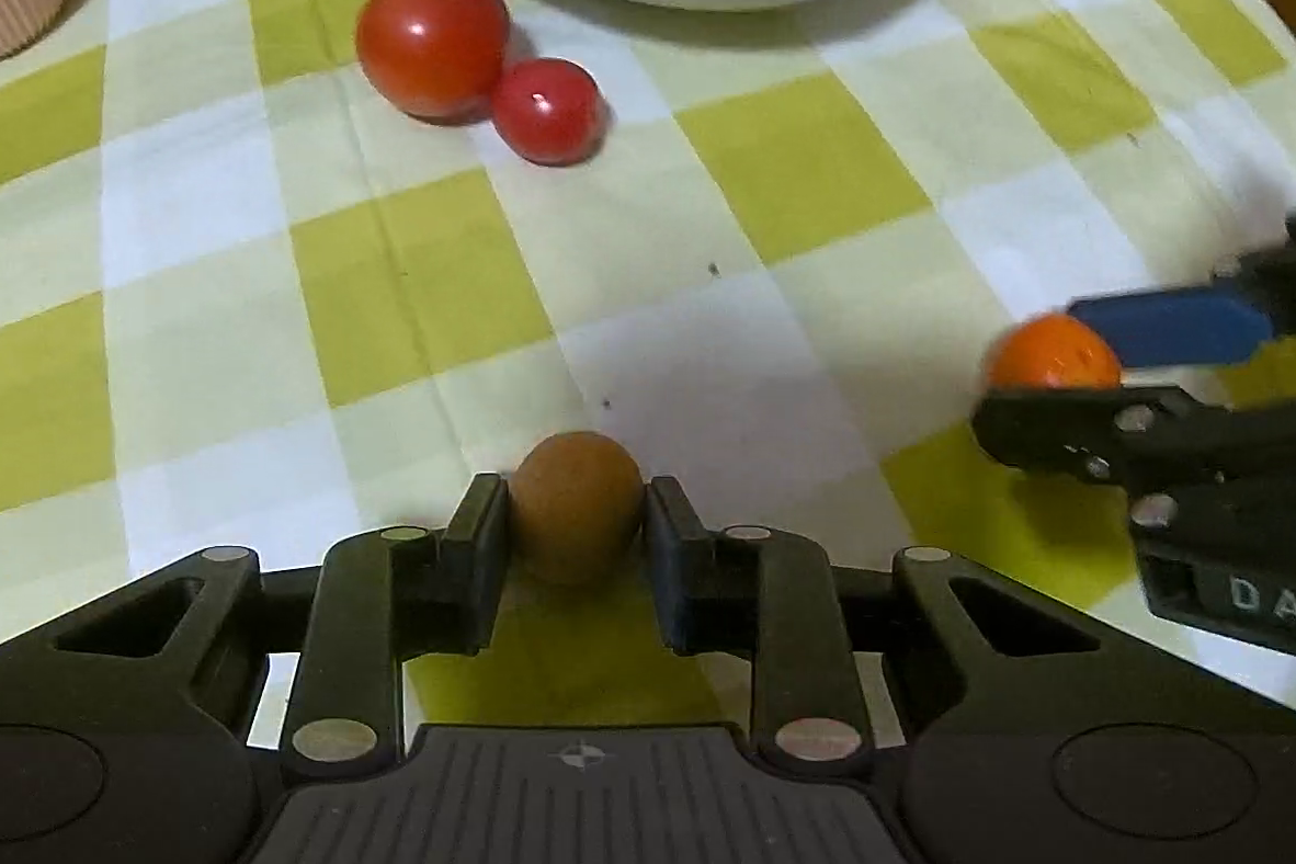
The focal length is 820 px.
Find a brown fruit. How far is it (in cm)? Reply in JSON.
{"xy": [580, 486], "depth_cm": 14.7}
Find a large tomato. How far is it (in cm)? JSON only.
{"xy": [433, 31], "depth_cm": 20.0}
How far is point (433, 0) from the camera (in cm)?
20.0
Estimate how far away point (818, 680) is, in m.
0.070
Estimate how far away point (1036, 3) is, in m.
0.258
